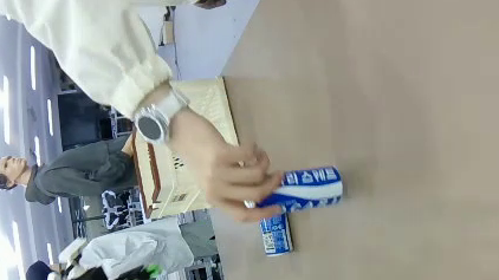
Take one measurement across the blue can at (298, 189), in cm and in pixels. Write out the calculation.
Physical size ≈ 4.9 cm
Opposite edges: (296, 171), (302, 208)
Apparent size = sqrt((302 - 296)^2 + (208 - 171)^2) = 37 px
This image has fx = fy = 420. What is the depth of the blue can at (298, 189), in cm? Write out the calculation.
Depth = focal length * physical size / apparent size = 420 * 4.9 / 37 = 55.6 cm
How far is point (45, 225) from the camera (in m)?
5.527
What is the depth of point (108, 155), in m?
2.074
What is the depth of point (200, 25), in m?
3.703
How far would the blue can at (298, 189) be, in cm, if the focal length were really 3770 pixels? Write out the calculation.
Depth = focal length * physical size / apparent size = 3770 * 4.9 / 37 = 499.3 cm
